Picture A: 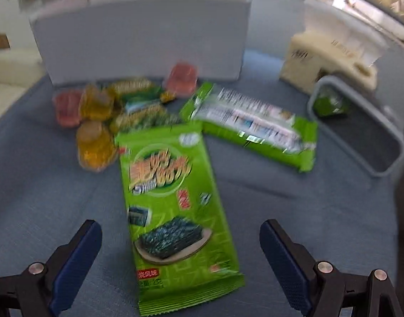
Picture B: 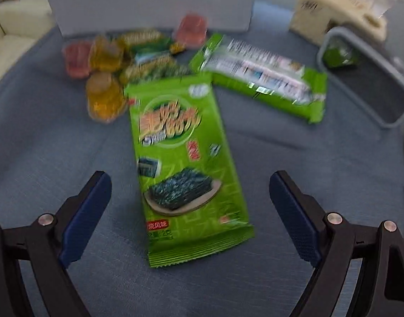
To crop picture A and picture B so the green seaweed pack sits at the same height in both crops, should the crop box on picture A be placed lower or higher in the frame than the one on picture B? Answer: lower
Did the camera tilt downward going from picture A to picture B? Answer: yes
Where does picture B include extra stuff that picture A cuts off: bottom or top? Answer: bottom
